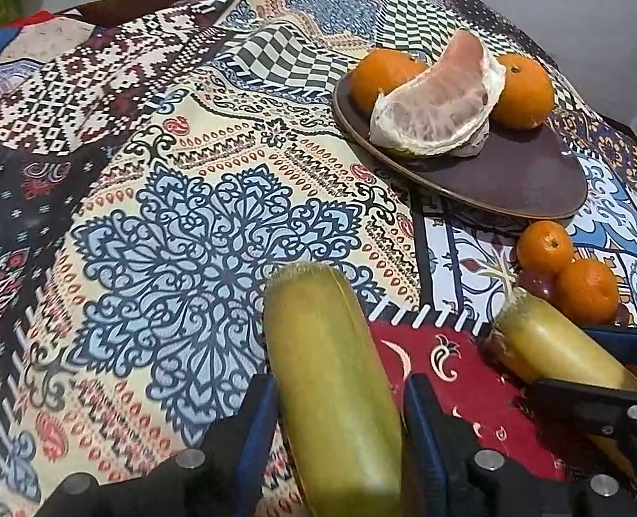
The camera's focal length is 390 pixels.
[INFO] depth at the surface at (313, 393): 4.3 inches
[INFO] depth gap the surface at (554, 47) vs the surface at (164, 125): 47.2 inches
[INFO] the surface at (517, 300) distance from viewpoint: 5.9 inches
[INFO] the surface at (517, 300)–the surface at (313, 393) distance: 3.9 inches
[INFO] the surface at (278, 219) to the surface at (456, 21) straight line: 19.2 inches
[INFO] the surface at (278, 219) observed depth: 7.3 inches
[INFO] depth to the surface at (626, 305): 7.4 inches
